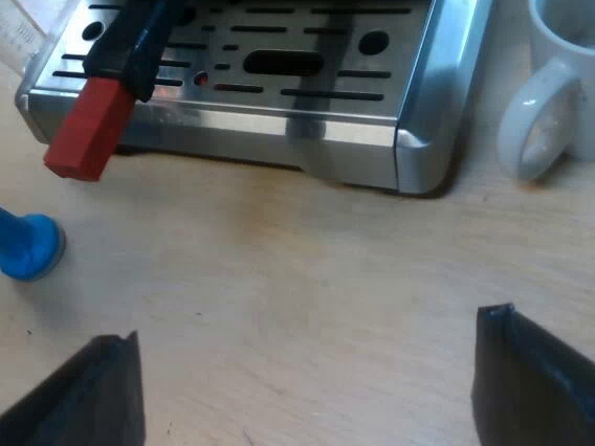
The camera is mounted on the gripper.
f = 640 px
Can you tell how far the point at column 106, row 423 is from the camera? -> 3.8in.
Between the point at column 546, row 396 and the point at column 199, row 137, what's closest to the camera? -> The point at column 546, row 396.
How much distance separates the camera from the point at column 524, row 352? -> 3.6in.
